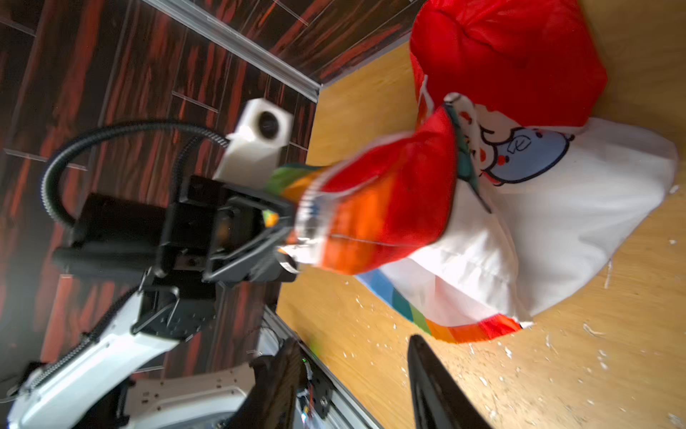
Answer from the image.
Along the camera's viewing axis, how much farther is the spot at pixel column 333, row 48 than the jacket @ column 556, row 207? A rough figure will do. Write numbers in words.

fifteen inches

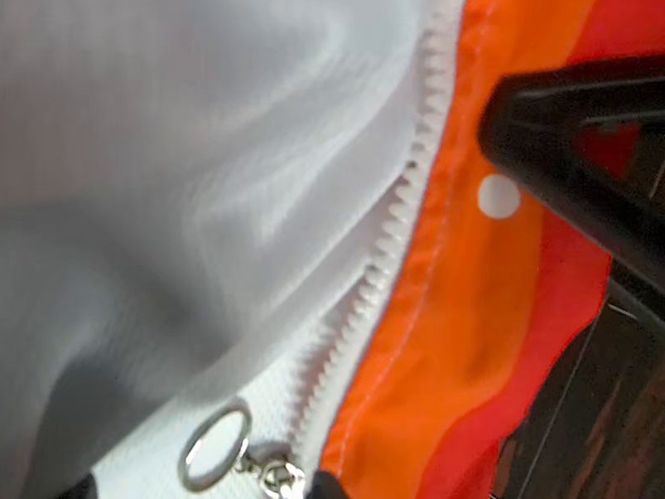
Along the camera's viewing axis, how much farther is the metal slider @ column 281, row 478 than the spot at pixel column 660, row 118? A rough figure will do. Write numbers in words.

one inch

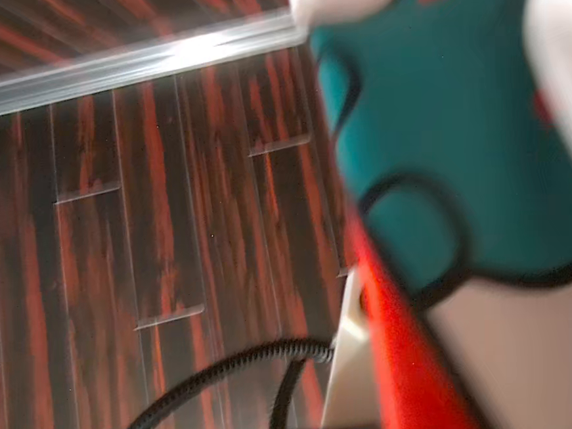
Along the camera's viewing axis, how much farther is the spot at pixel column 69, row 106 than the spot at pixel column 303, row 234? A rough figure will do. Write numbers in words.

seven inches

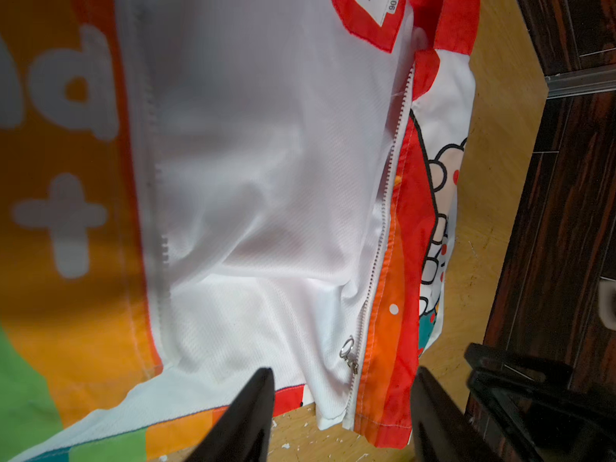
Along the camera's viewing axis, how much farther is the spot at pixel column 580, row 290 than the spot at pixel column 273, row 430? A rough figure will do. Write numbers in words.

fourteen inches

